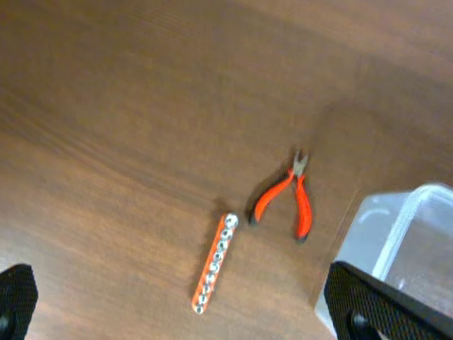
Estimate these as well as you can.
Compute the depth of the orange-handled pliers @ (x=302, y=205) in camera coordinates.
[1] 37.1 centimeters [2] 65.6 centimeters
Answer: [1]
How much lateral travel brings the tool tip in line with the orange-handled pliers @ (x=302, y=205)?
[1] right: 14.5 centimeters [2] left: 14.5 centimeters
Answer: [1]
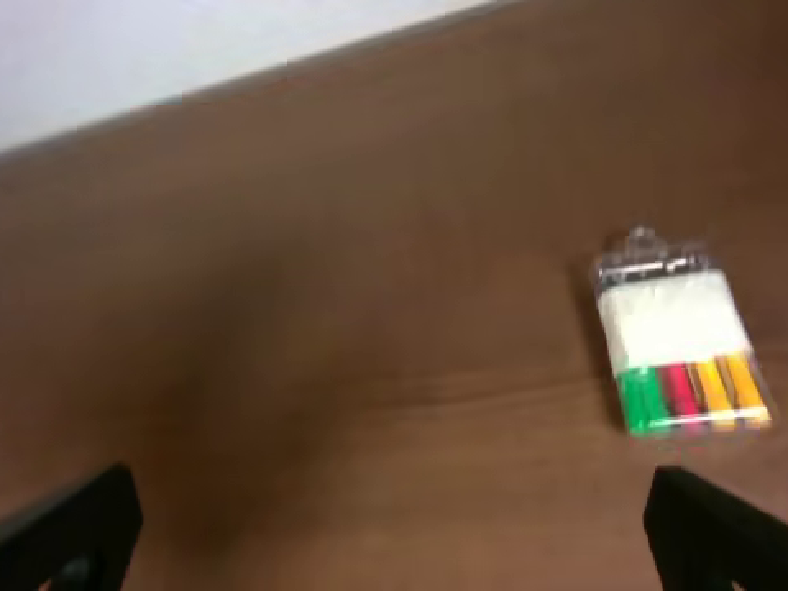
Compute the depth of the battery pack @ (x=675, y=348) in camera coordinates.
[1] 60.4 centimeters [2] 28.1 centimeters
Answer: [2]
How much lateral travel brings the tool tip in line with the battery pack @ (x=675, y=348)?
[1] left: 15.2 centimeters [2] right: 15.2 centimeters
Answer: [2]
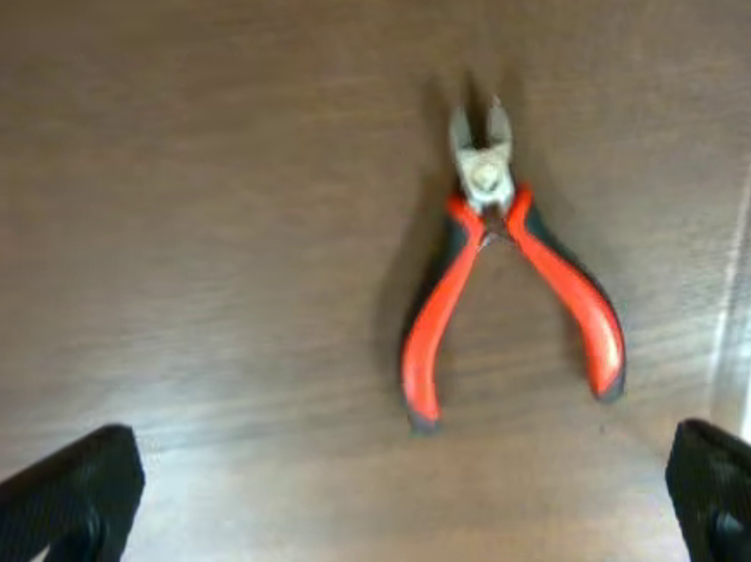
Compute the depth of the pliers @ (x=485, y=177) in camera coordinates.
[1] 15.9 centimeters [2] 10.4 centimeters
Answer: [1]
How much lateral travel brings the tool tip in line with the pliers @ (x=485, y=177)?
[1] right: 2.2 centimeters [2] left: 2.2 centimeters
Answer: [1]
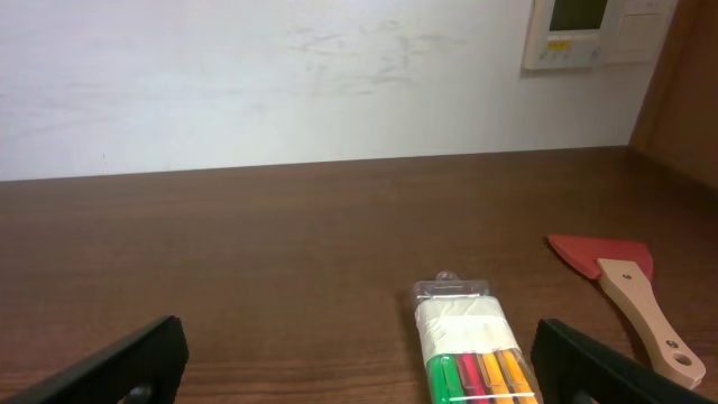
Compute the depth of the wooden handle @ (x=617, y=279) in camera coordinates.
[1] 71.4 centimeters [2] 33.1 centimeters [3] 15.4 centimeters
Answer: [2]
How much lateral travel brings the tool tip in line with the wooden handle @ (x=617, y=279)?
[1] right: 23.9 centimeters [2] left: 23.9 centimeters
Answer: [1]
